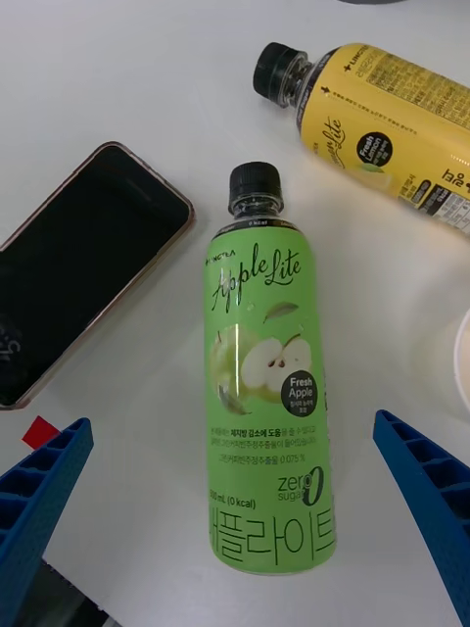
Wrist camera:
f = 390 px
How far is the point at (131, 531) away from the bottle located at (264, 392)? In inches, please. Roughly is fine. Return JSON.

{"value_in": 5}

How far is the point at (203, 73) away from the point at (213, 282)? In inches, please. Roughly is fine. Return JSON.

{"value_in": 7}

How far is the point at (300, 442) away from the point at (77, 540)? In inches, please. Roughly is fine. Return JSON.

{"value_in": 6}

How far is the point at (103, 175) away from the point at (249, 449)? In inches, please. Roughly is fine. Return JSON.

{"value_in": 7}

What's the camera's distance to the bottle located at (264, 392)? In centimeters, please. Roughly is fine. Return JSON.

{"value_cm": 18}

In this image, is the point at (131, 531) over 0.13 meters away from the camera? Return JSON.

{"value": true}

